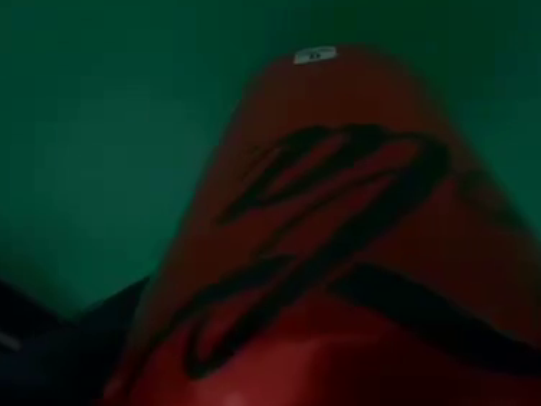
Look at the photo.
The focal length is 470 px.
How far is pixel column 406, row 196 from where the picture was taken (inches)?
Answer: Approximately 2.5in
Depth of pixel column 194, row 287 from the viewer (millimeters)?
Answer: Approximately 60mm
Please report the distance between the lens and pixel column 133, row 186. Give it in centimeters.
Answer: Approximately 15.5cm
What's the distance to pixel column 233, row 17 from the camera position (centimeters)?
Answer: Approximately 12.4cm
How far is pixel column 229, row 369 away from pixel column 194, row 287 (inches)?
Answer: Approximately 0.6in
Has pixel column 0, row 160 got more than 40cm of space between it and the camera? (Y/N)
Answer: N
